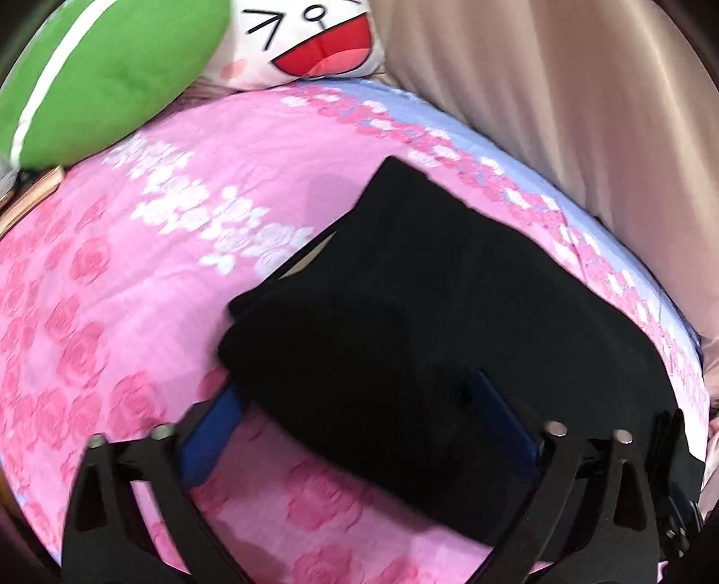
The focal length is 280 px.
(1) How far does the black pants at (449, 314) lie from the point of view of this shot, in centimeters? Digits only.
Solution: 13.5
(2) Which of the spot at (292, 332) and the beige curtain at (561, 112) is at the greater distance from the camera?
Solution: beige curtain at (561, 112)
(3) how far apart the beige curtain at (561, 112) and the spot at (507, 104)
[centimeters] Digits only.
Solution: 8.7
